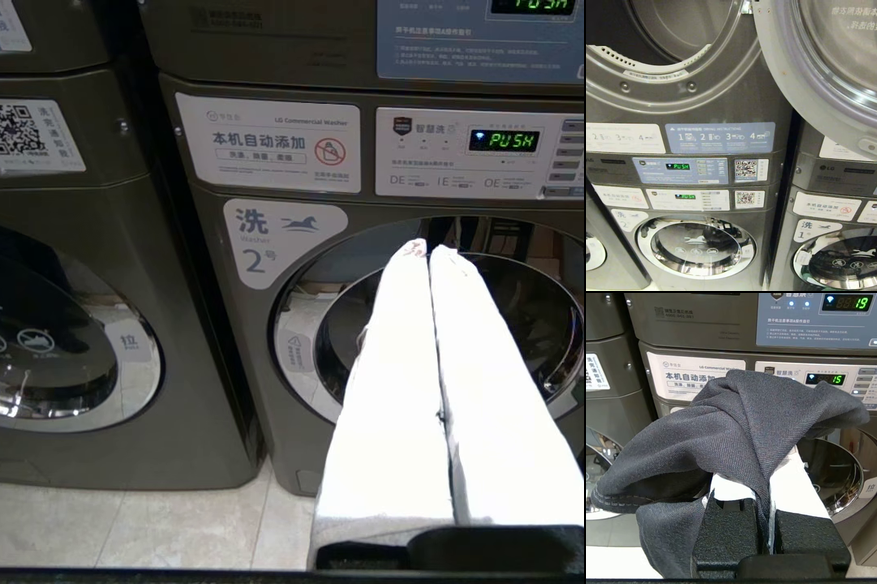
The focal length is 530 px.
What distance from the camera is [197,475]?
1.216 meters

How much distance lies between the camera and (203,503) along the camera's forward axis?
1272mm

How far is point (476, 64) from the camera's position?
18.45 inches

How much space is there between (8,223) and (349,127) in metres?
0.453

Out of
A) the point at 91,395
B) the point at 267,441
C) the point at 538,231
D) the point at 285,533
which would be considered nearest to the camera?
the point at 538,231

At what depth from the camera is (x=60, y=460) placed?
1.226 meters

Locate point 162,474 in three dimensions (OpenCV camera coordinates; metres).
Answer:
(-0.276, 0.399, 1.225)

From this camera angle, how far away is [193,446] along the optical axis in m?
1.127

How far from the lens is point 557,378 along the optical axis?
813mm

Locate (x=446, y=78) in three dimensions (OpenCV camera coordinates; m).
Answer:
(0.145, -0.201, 0.484)

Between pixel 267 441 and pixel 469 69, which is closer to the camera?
pixel 469 69

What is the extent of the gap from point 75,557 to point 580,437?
108.3cm

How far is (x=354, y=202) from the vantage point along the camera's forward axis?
608mm

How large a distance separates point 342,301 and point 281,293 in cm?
8.6

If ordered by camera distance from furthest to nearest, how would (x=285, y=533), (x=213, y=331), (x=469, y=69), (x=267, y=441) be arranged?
(x=285, y=533) → (x=267, y=441) → (x=213, y=331) → (x=469, y=69)

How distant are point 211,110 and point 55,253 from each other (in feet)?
1.096

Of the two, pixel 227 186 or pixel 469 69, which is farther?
pixel 227 186

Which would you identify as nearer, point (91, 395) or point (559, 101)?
point (559, 101)

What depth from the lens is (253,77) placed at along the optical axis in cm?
52.6

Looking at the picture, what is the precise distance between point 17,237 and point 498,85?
2.027 feet

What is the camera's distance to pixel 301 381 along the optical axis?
2.914 feet

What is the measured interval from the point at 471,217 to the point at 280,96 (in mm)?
253

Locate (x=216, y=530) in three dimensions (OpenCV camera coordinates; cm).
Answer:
(-16.1, 53.1, 122.1)
